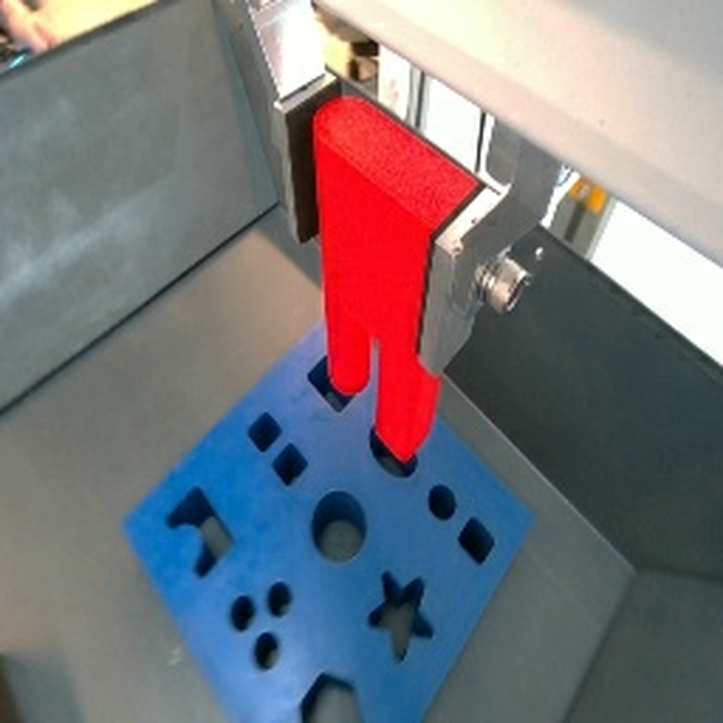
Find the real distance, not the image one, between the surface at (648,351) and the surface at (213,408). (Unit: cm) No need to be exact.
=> roughly 38 cm
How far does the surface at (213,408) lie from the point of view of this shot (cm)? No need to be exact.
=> roughly 44 cm
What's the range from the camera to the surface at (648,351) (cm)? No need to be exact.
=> roughly 32 cm
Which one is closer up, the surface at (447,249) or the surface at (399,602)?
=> the surface at (447,249)
